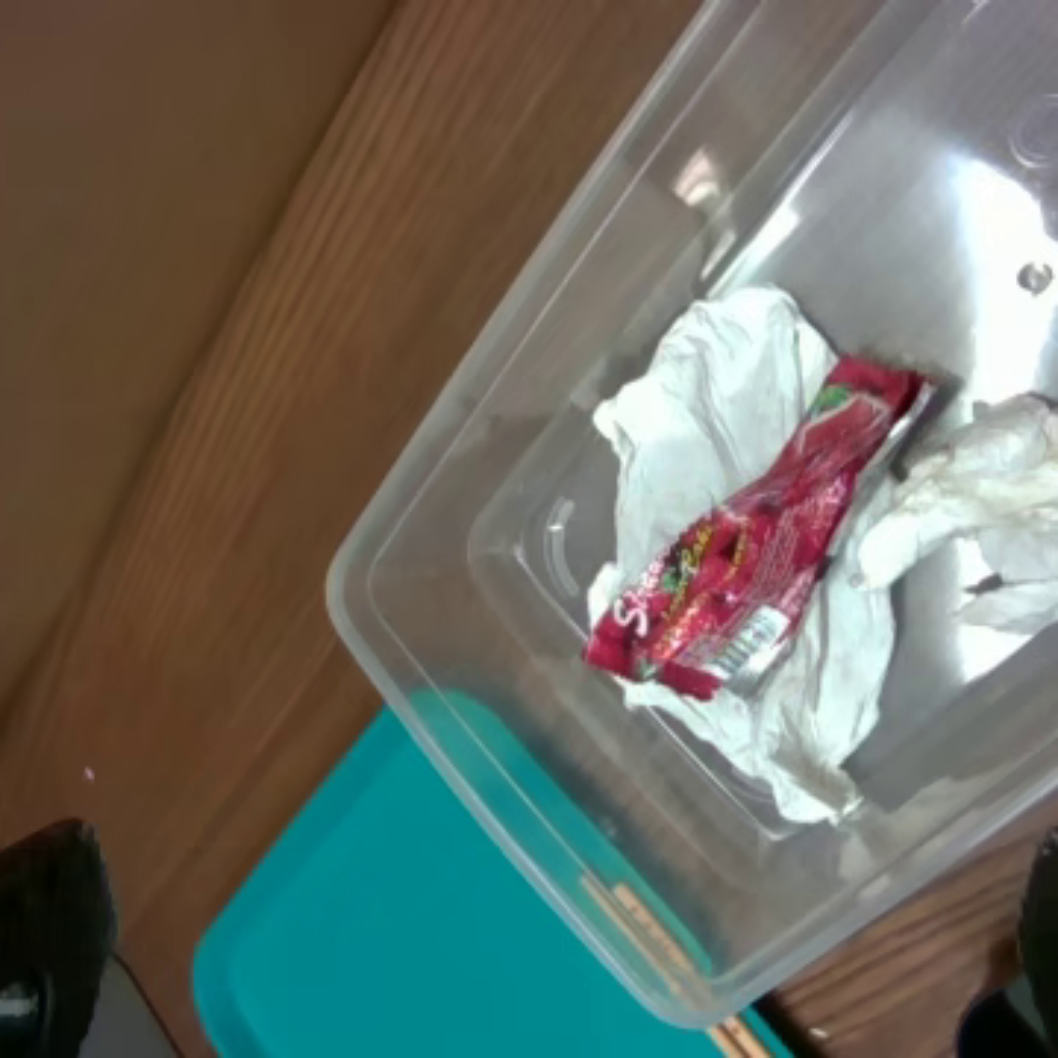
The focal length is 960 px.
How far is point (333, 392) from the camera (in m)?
0.451
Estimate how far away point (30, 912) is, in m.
0.082
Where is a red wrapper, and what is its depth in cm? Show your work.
Location: (762, 536)
Endpoints: (651, 677), (930, 382)
Apparent size = sqrt((930 - 651)**2 + (677 - 382)**2) = 406 px
Real size ~ 12.9 cm
Depth = focal length * real size / apparent size = 960 * 12.9 / 406 = 30.5 cm
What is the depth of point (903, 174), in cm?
30.9
